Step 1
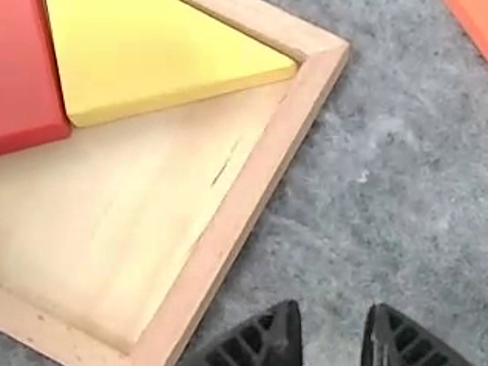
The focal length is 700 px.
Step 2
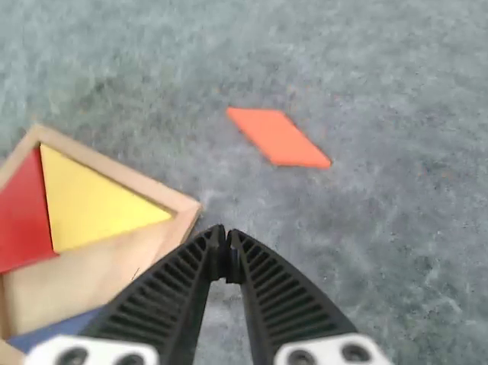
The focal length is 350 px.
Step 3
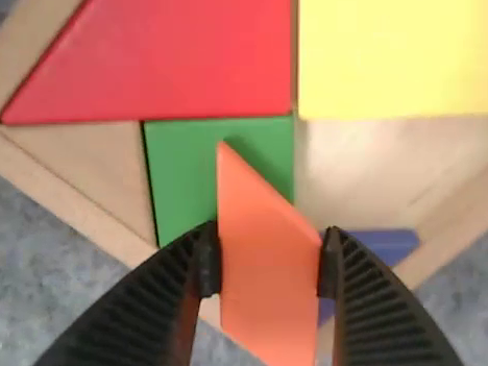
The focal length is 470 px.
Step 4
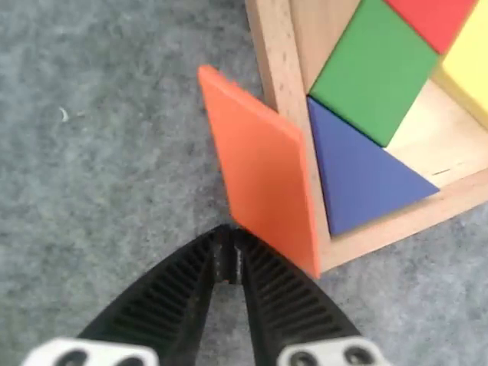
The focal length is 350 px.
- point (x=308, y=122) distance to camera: 11 cm.
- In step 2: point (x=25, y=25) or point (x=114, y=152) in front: Point (x=114, y=152).
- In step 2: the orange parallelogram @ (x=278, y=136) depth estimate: 22 cm.
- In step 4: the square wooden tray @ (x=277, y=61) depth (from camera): 10 cm.
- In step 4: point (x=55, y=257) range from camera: 10 cm.
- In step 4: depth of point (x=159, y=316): 9 cm.
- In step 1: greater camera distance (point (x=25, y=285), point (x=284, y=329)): Point (x=25, y=285).
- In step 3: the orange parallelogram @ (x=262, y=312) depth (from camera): 13 cm.
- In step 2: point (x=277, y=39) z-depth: 25 cm.
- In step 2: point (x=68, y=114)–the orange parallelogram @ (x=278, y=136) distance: 14 cm.
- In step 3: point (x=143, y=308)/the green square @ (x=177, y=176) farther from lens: The green square @ (x=177, y=176).
